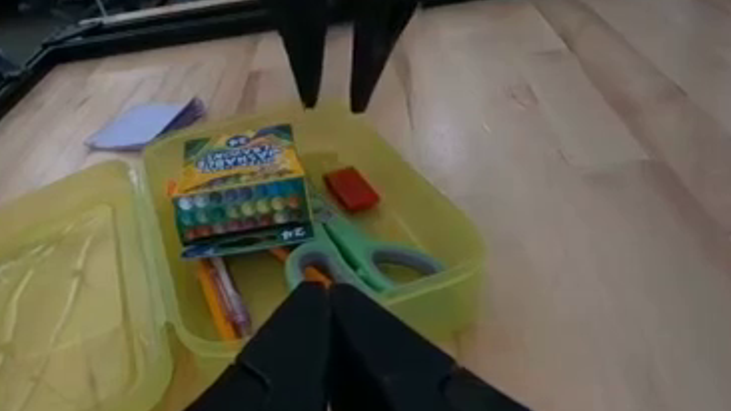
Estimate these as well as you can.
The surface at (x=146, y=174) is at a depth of 0.403 m.
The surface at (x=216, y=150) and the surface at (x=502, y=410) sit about 0.346 m from each other.
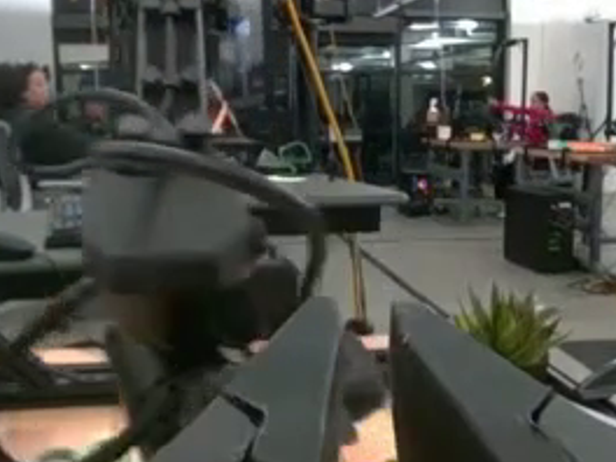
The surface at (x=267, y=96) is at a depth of 1.543 m.
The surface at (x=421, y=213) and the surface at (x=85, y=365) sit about 5.259 m from each other.
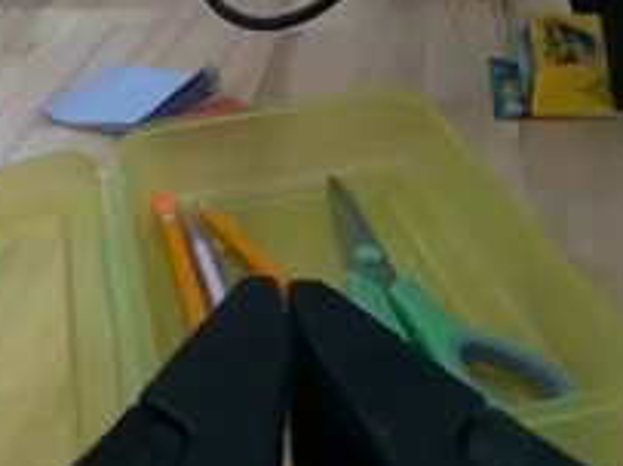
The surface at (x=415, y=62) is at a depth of 0.577 m.
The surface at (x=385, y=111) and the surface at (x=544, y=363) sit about 0.167 m from each other.
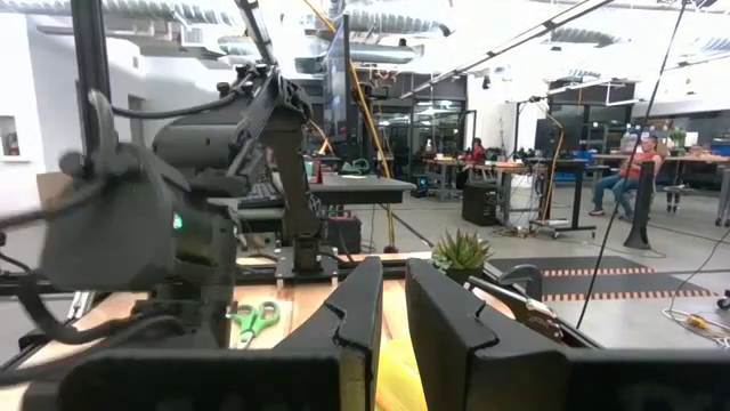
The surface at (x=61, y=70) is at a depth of 4.272 m.
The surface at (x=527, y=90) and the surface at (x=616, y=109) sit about 1.346 m from each other.
